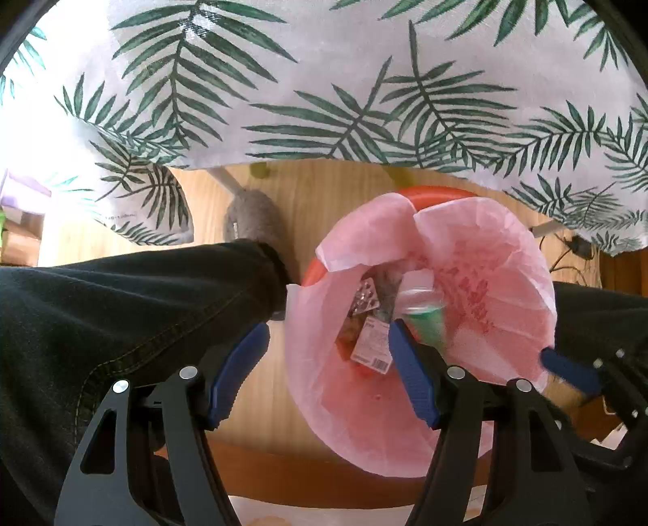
Prompt: Distance of pixel column 355, row 448 from the lens?
Response: 19.8 cm

Prompt: Between pixel column 269, row 439 and pixel column 302, row 87, which is nearer the lens?
Response: pixel column 302, row 87

Prompt: Estimate the distance between the camera and pixel column 373, row 314.
Response: 41.7 cm

Prompt: Of pixel column 496, row 308 and pixel column 367, row 169, which is a longer way from the camera?
Response: pixel column 367, row 169

Prompt: Let me know the depth of pixel column 210, row 377.
Response: 7.1 cm

Prompt: Pixel column 355, row 448 from pixel column 367, row 169, distance?
Response: 50.8 cm

Prompt: Using depth, how far is pixel column 269, row 439 from pixel column 373, row 314?
Response: 39.2 cm

